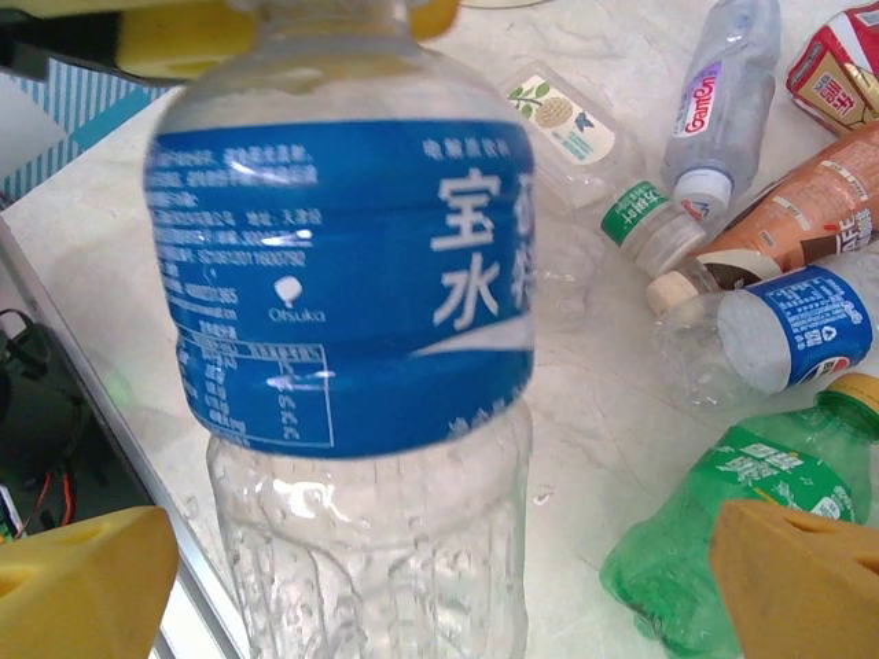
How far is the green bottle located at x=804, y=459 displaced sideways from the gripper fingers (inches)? right: 6.1
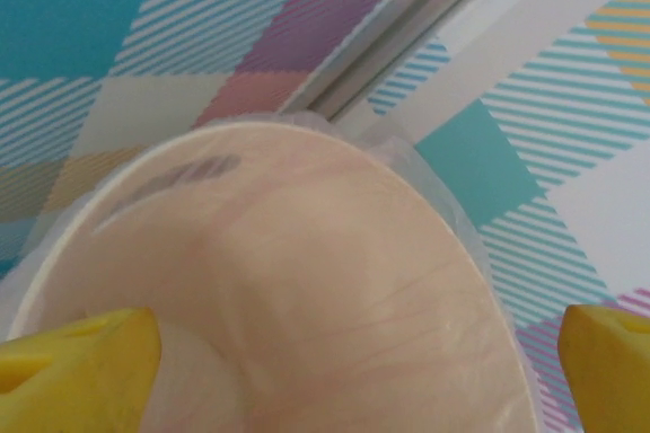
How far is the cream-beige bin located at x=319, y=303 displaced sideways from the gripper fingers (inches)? left: 1.1
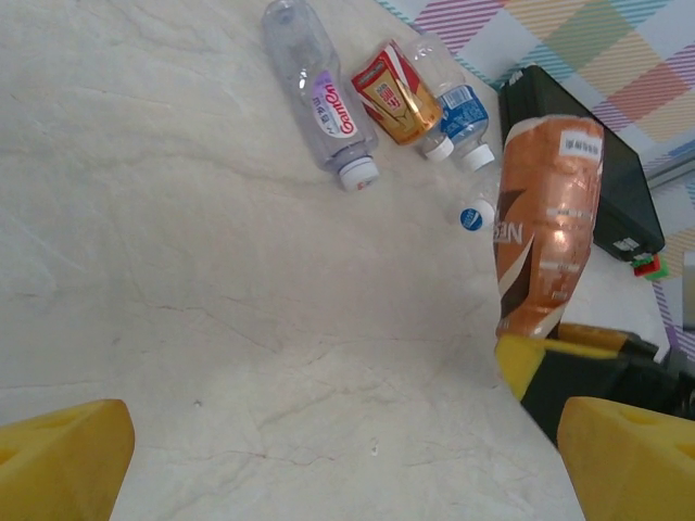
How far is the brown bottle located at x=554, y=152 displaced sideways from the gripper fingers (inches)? right: 4.7
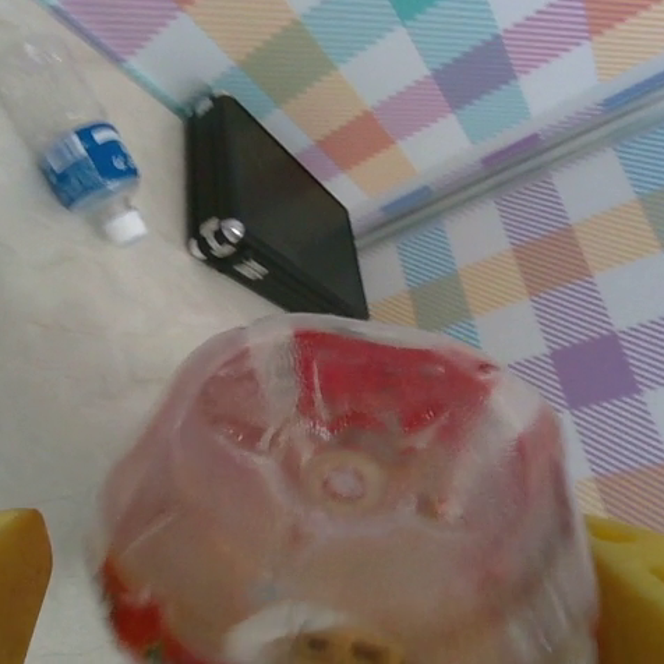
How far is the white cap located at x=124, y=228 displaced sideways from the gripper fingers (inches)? left: 4.8
